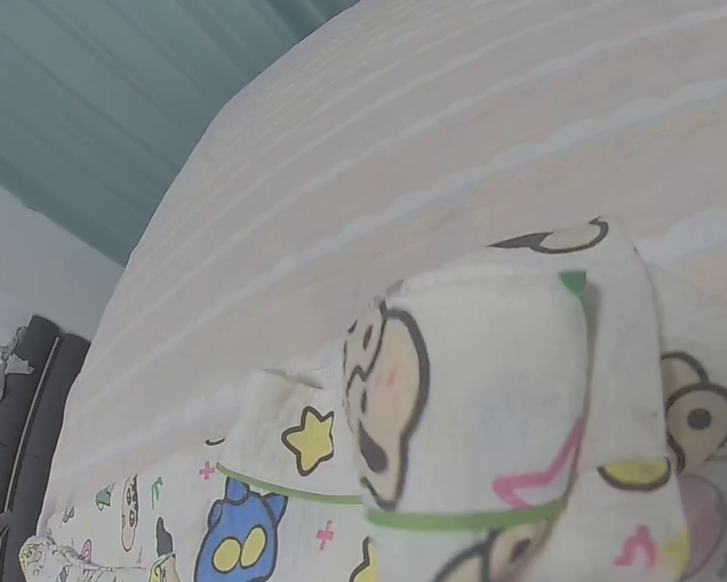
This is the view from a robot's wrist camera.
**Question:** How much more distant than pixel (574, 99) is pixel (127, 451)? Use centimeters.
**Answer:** 13.3

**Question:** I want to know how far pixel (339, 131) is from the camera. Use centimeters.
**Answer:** 34.1

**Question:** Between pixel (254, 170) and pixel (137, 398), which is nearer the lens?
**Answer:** pixel (137, 398)

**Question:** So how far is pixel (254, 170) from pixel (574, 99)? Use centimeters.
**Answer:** 34.9

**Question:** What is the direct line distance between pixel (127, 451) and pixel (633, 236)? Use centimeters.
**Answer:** 36.9

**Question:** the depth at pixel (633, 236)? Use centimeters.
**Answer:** 11.0

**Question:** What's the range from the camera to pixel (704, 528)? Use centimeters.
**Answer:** 5.2

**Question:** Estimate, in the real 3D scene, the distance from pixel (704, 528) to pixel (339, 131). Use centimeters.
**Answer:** 35.0

